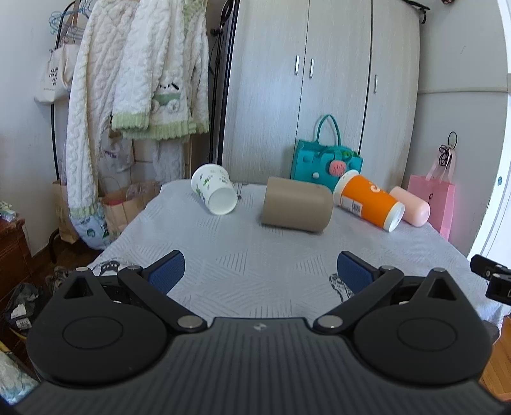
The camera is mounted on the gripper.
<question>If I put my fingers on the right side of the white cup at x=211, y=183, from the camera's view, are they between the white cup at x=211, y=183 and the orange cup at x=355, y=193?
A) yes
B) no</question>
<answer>A</answer>
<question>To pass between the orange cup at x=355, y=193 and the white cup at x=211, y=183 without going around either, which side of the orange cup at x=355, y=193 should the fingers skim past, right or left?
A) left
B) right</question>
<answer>A</answer>
